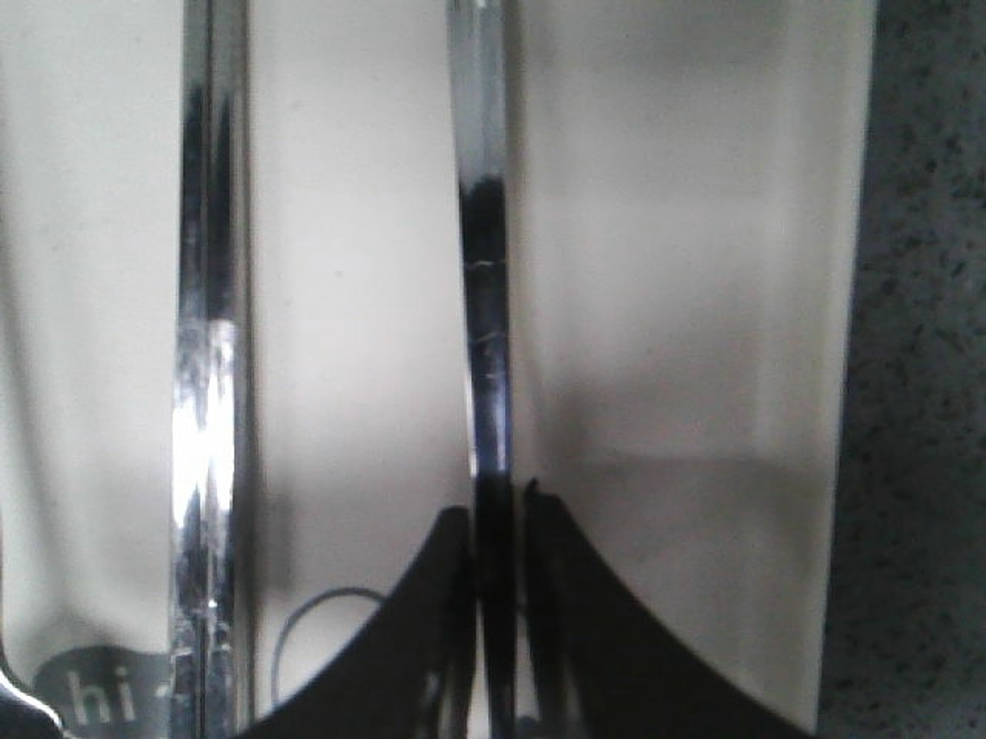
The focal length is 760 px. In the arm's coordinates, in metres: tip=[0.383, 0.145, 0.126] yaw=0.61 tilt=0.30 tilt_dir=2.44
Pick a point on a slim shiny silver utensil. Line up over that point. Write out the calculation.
Slim shiny silver utensil: pixel (210, 430)
Going straight down, the gripper lands at: (508, 558)
Offset right in the image ≈ -0.049 m
Offset up in the image ≈ 0.020 m
Image right, in the arm's axes = (cos(yaw), sin(yaw)) = (cos(0.61), sin(0.61)) = (0.820, 0.573)
Image up, in the arm's axes = (-sin(yaw), cos(yaw)) = (-0.573, 0.820)
Move = offset right × image right + offset up × image up = -0.049 × (0.820, 0.573) + 0.020 × (-0.573, 0.820) = (-0.052, -0.012) m
Goal = tip + move = (0.383, 0.145) + (-0.052, -0.012) = (0.331, 0.133) m
Distance to move = √((-0.052)² + (-0.012)²) = 0.053 m
Lined up to begin with (within 0.02 m)? 0.053 ≥ 0.02, so no
